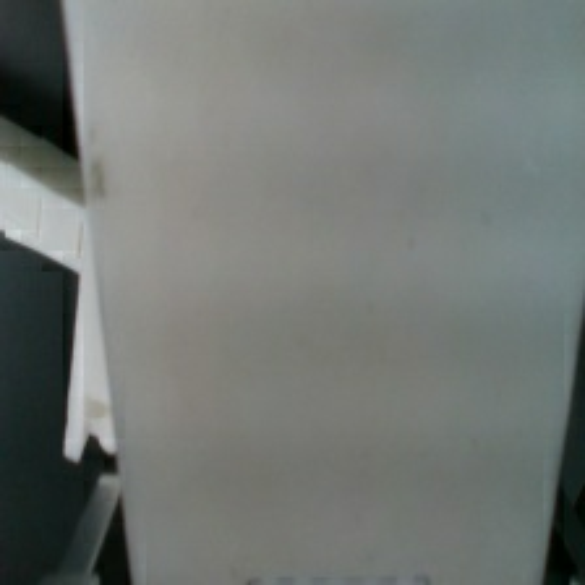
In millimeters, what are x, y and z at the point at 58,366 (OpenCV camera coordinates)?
(-145, 27, 253)

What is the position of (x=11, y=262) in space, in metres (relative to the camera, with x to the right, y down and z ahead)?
(-0.163, -0.008, 0.236)

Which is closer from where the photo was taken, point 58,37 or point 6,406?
point 58,37

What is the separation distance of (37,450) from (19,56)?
0.458 ft

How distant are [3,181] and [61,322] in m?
0.056

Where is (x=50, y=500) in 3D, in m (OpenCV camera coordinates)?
(-0.164, 0.080, 0.276)

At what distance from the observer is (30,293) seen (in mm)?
241

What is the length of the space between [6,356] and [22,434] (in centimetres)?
3.2

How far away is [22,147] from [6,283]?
0.053m

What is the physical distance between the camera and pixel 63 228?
0.214 m

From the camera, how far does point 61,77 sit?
21.4 cm

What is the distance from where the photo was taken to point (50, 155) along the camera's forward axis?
0.219m

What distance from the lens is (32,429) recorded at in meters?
0.263

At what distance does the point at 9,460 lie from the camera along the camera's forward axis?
268mm

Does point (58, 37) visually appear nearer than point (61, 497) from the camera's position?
Yes

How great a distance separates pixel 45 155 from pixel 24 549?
166 millimetres

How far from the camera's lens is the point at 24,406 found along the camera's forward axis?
10.18 inches

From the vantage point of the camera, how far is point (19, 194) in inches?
8.35

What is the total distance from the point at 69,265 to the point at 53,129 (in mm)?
42

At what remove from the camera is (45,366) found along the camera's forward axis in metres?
0.253
